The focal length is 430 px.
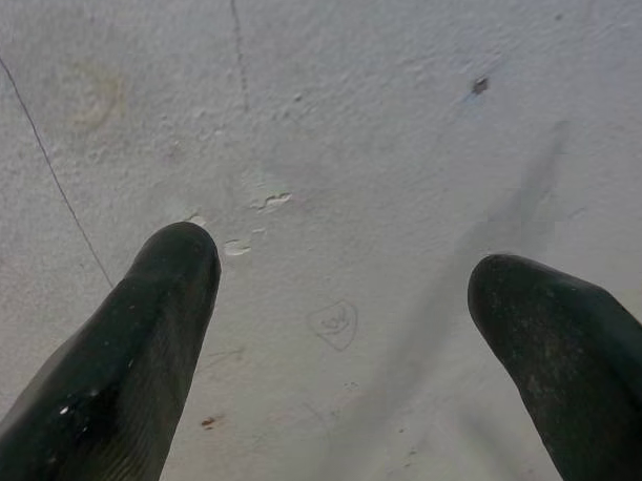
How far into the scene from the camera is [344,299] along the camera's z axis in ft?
0.787

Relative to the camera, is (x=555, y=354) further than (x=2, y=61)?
No

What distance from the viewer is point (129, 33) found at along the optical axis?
142 millimetres

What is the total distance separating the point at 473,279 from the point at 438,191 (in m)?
0.116

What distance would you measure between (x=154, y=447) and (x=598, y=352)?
0.234ft

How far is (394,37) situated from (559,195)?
0.138m

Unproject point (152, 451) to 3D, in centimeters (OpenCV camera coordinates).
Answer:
(-2.7, 3.4, 6.8)

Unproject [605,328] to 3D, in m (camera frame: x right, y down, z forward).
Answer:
(0.045, 0.014, 0.066)

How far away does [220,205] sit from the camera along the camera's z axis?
0.187 metres

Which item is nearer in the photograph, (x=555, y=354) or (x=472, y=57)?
(x=555, y=354)

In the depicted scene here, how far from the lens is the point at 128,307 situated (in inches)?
2.67

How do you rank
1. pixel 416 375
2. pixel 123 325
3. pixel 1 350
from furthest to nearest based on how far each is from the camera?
pixel 416 375 → pixel 1 350 → pixel 123 325

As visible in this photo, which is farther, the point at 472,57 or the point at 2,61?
the point at 472,57

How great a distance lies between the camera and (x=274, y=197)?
0.630 feet

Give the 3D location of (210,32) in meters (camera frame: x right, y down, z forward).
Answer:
(-0.039, -0.074, 0.148)

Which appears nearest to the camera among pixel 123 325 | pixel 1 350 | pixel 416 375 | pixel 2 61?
pixel 123 325

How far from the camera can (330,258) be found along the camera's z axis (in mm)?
220

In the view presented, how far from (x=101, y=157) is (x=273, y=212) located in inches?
2.91

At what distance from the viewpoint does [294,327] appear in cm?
24.2

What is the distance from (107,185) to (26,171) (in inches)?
1.10

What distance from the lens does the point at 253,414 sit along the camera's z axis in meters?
0.276

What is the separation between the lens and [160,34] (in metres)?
0.145

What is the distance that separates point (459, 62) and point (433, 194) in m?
0.063
